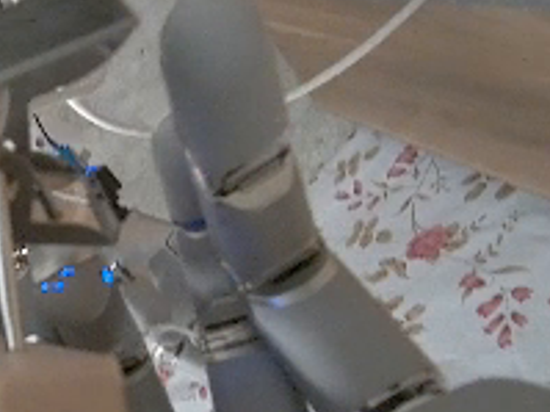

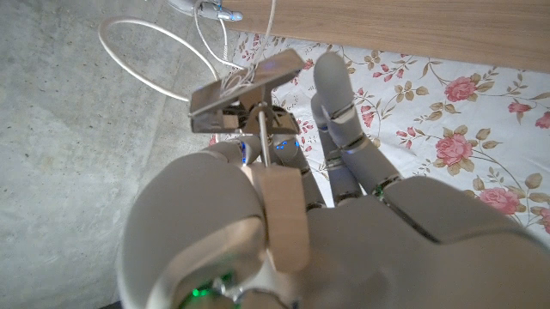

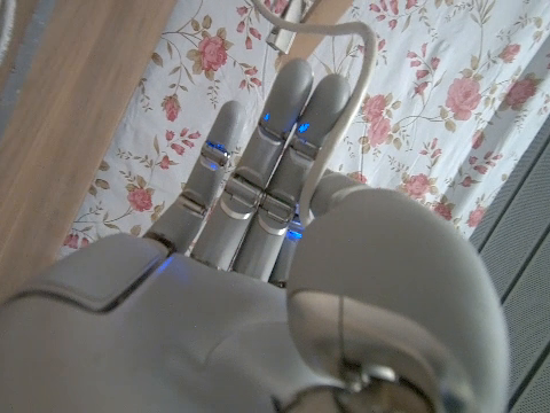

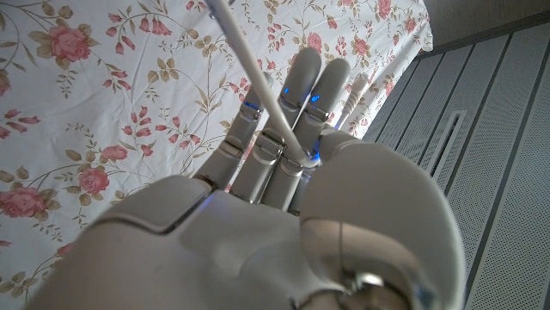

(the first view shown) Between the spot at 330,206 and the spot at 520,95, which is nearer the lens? The spot at 520,95.
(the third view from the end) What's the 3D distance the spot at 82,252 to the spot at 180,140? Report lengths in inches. 25.1 in.
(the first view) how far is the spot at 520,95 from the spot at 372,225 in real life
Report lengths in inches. 11.7 in.
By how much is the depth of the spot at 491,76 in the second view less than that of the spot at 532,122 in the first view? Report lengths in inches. 13.2 in.
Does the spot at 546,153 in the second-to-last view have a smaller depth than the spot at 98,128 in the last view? Nope.
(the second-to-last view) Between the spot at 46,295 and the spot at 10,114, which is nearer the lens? The spot at 46,295.
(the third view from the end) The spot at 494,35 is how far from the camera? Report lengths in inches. 12.6 in.
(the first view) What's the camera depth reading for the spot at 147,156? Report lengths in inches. 40.5 in.
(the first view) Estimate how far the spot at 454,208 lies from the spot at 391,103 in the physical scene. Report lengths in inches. 5.6 in.
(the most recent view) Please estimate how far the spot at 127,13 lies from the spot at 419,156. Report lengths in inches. 63.9 in.
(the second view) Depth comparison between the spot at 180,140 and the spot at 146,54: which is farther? The spot at 180,140.
